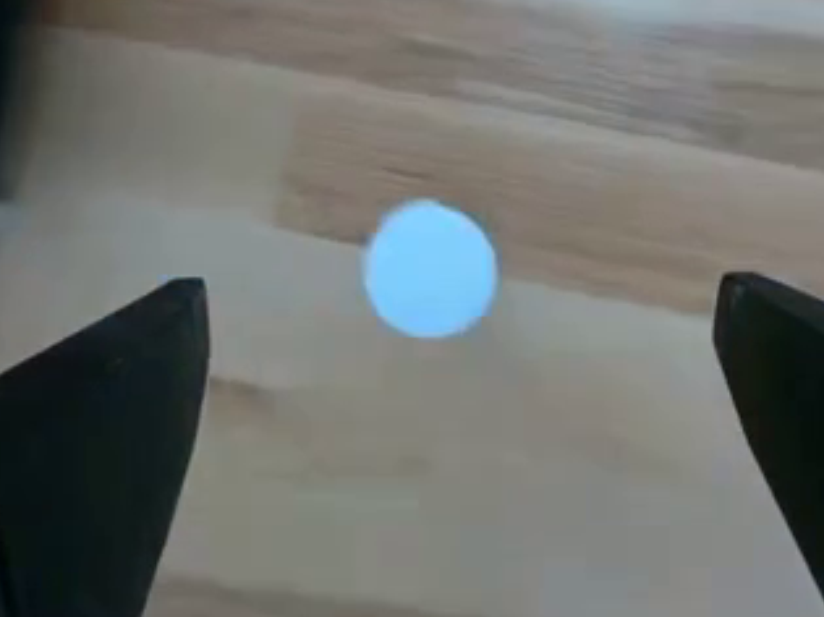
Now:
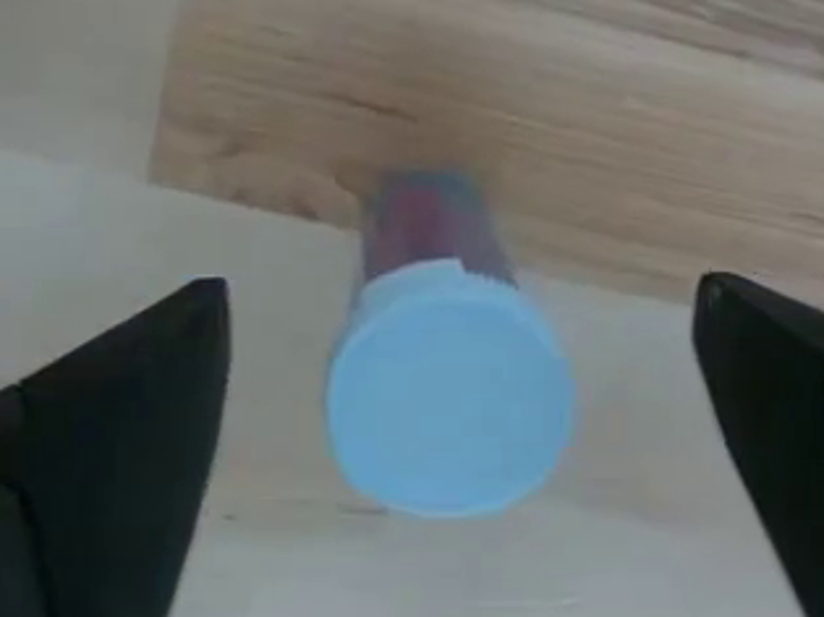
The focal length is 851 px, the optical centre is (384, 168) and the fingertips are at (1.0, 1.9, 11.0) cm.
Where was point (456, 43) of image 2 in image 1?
[462, 133]
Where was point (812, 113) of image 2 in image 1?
[694, 168]
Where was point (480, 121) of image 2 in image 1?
[480, 181]
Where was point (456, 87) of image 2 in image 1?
[464, 160]
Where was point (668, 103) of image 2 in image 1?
[598, 165]
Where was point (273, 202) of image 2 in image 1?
[348, 237]
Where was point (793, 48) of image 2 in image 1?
[674, 126]
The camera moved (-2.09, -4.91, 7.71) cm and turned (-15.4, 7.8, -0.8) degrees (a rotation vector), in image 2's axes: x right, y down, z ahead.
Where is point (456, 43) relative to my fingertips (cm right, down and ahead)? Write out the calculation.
Match in image 1: (462, 133)
Lens distortion: small
Without the rotation = (462, 133) rotated by (15.4, -7.8, 0.8) degrees = (348, -104)
Shift in y = -104 - 43 = -147 px
Pixels from centre = -104 - 168 = -272 px
Depth = (focal length · move down - pixels from centre · move ahead) / shift = (851 · (-4.91) - (-272) · 7.71) / (-147) = (-4178.41 - (-2097.12)) / (-147) = -2081.29 / (-147) = 14.2 cm
Right of the camera = (x - centre x) · depth / focal length = (456 - 384) · 14.2 / 851 = 1.2 cm
Down from the camera = (y - centre y) · depth / focal length = (43 - 168) · 14.2 / 851 = -2.1 cm
From the fingertips = (right, down, depth) - fingertips = (1.2, -2.1, 14.2) - (1.0, 1.9, 11.0) = (0.2, -4.0, 3.2) cm
Between the fingers? no
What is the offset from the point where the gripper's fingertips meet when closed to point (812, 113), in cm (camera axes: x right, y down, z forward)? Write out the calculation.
Match in image 1: (694, 168)
Lens distortion: small
Without the rotation = (694, 168) rotated by (15.4, -7.8, 0.8) degrees = (578, -58)
Shift in x = 578 - 812 = -234 px
Pixels from centre = 578 - 384 = 194 px
Depth = (focal length · move right - pixels from centre · move ahead) / shift = (851 · (-2.09) - 194 · 7.71) / (-234) = (-1778.59 - 1495.74) / (-234) = -3274.33 / (-234) = 14.0 cm
Right of the camera = (x - centre x) · depth / focal length = (812 - 384) · 14.0 / 851 = 7.0 cm
Down from the camera = (y - centre y) · depth / focal length = (113 - 168) · 14.0 / 851 = -0.9 cm
From the fingertips = (right, down, depth) - fingertips = (7.0, -0.9, 14.0) - (1.0, 1.9, 11.0) = (6.0, -2.8, 3.0) cm
Between the fingers? no
